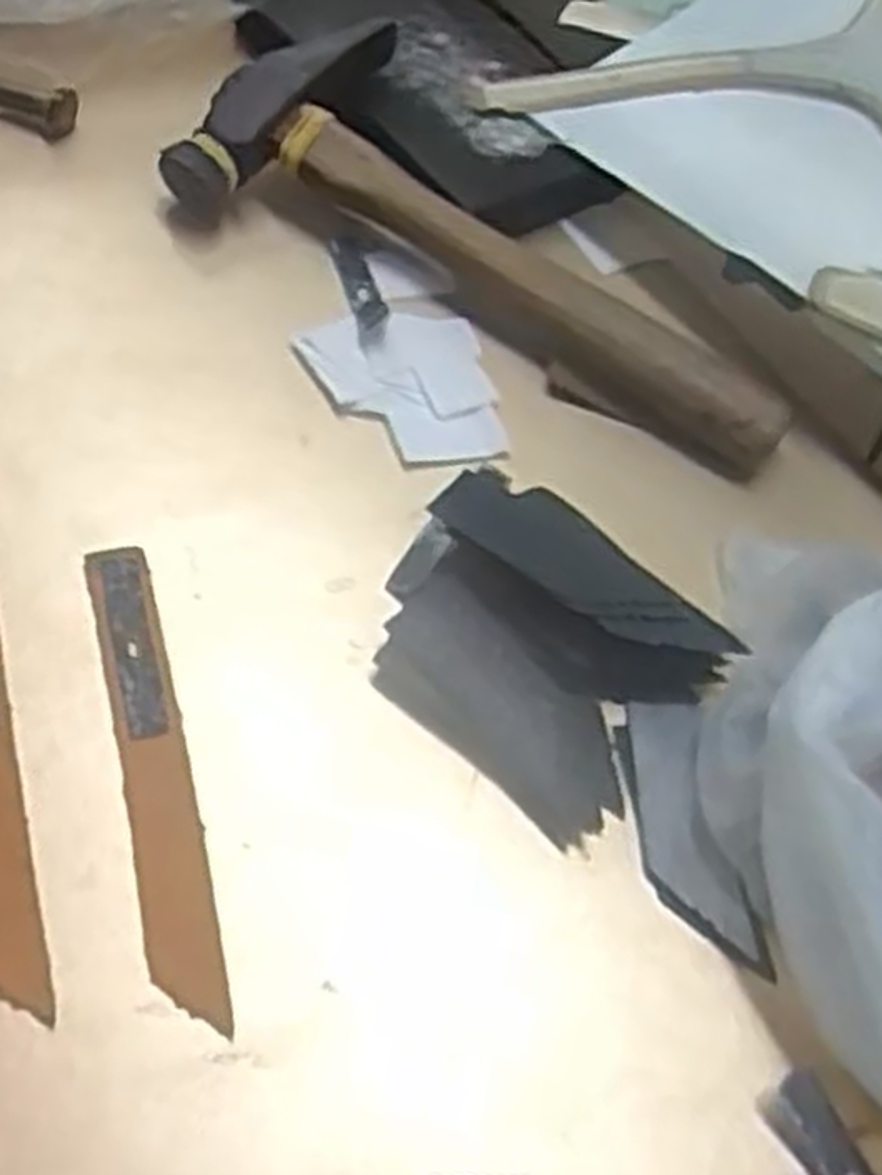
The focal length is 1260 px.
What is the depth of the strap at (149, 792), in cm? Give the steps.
Edge pixels: (118, 549), (196, 1016)
Physical size: about 11.7 cm
Apparent size = sqrt((196 - 118)^2 + (1016 - 549)^2) = 473 px
Distance = focal length * physical size / apparent size = 1260 * 11.7 / 473 = 31.2 cm
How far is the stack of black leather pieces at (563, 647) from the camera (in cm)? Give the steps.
Edge pixels: (439, 491), (697, 698)
Physical size: about 8.7 cm
Apparent size = sqrt((697 - 439)^2 + (698 - 491)^2) = 331 px
Distance = focal length * physical size / apparent size = 1260 * 8.7 / 331 = 33.1 cm
